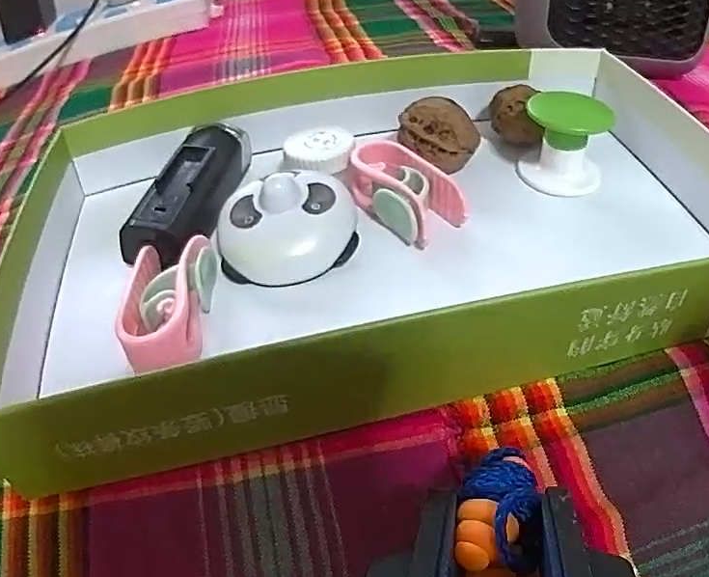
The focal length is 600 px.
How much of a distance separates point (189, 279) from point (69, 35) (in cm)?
32.1

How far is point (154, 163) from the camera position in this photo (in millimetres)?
237

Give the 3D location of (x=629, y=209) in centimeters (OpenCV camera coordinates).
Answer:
(10.2, -3.2, 20.6)

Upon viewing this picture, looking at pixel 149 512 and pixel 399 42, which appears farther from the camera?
pixel 399 42

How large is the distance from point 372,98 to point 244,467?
16.0 centimetres

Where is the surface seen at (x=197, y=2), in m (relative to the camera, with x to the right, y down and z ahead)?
(-0.123, -0.206, 0.388)

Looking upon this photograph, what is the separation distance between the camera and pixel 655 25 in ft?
0.885

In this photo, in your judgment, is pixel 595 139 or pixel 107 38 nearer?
pixel 595 139

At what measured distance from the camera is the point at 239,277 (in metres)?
0.187

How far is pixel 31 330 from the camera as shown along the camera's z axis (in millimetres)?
168

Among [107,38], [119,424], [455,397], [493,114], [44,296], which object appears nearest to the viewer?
[119,424]

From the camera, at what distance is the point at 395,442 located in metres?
0.144

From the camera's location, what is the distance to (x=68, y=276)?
0.202 meters

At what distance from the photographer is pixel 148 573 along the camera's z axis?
0.124 meters

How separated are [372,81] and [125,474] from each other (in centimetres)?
17.5

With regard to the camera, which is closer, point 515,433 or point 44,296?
point 515,433

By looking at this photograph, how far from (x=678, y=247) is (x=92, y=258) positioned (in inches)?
8.43

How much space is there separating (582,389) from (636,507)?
0.037 metres

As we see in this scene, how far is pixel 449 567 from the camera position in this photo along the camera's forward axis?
9.1 cm

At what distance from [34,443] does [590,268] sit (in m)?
0.170

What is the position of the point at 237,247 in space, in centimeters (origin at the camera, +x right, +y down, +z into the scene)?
(-3.7, -1.3, 18.2)

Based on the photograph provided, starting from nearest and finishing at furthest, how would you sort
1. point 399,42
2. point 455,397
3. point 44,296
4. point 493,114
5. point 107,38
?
point 455,397 → point 44,296 → point 493,114 → point 399,42 → point 107,38

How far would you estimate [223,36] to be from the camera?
384 millimetres
